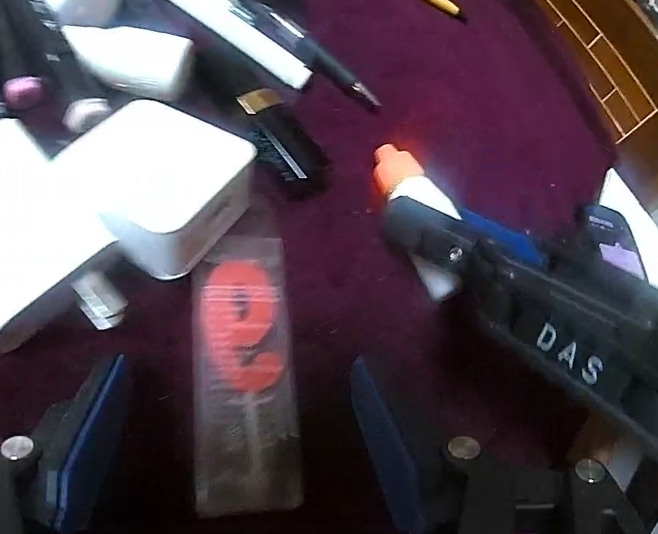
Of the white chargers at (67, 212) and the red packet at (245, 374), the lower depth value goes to the white chargers.
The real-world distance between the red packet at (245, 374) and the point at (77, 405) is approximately 5.8 cm.
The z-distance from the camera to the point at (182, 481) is 12.0 cm.
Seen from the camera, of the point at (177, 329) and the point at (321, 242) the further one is the point at (321, 242).
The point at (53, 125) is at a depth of 14.1 cm.
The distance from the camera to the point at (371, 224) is 19.1 cm.
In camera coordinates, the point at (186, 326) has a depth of 13.9 cm.
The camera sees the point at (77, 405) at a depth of 8.2 cm.
